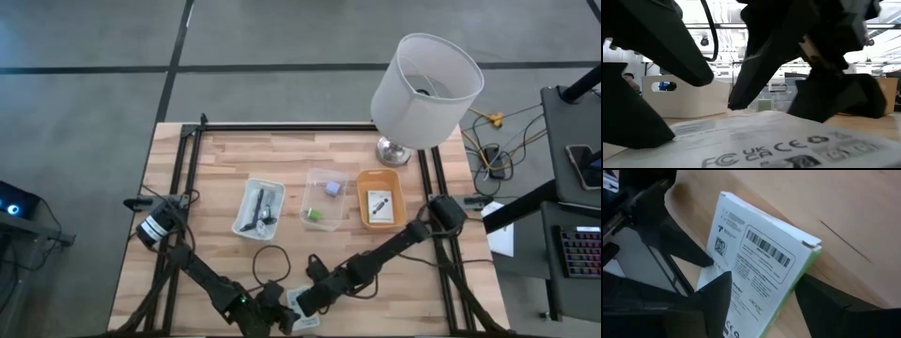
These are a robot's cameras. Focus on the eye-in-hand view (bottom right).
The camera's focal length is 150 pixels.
Input: how far sideways is the flat white packet at (756, 270) from the tool tip
Output: Left: 0.007 metres
Input: find the forward offset of the flat white packet at (756, 270) from the fingertips along the approach axis
Output: 0.007 metres
Input: Looking through the gripper camera, what's the vertical distance between the gripper's aim line and the flat white packet at (756, 270)?
Output: Up: 0.004 metres
